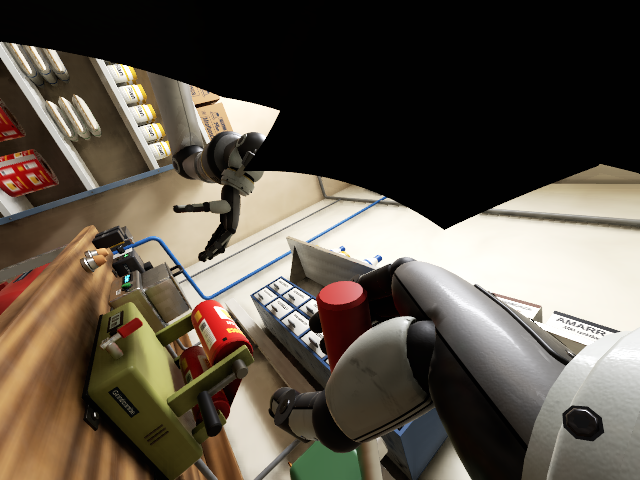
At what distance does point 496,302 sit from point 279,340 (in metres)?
1.125

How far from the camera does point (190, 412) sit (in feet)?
1.837

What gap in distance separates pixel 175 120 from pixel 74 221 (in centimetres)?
169.0

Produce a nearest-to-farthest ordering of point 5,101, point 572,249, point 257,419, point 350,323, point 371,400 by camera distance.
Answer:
point 371,400
point 350,323
point 257,419
point 572,249
point 5,101

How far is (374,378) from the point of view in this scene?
0.234ft

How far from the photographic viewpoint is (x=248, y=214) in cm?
243.5

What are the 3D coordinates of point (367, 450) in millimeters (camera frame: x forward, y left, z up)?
(162, -29, -127)

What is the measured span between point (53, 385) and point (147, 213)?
194.5 centimetres

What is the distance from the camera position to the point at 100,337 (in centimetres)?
50.3

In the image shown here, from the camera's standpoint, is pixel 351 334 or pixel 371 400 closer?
pixel 371 400

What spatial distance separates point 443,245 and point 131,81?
6.725 feet

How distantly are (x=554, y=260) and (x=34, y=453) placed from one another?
4.825 ft

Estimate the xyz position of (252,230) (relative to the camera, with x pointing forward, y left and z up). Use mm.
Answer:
(2483, 624, 88)

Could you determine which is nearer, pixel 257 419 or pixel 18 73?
pixel 257 419

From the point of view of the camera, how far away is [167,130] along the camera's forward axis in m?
0.676

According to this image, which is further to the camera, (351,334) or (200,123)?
(200,123)

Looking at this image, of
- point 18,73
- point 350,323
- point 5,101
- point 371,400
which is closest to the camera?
point 371,400

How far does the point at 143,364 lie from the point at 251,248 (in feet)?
5.792

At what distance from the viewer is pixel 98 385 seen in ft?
1.254

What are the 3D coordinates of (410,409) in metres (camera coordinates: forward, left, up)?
(0.069, -0.023, -0.043)

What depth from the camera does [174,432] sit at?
0.451 m

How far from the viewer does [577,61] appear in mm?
22

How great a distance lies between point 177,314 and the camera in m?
0.813
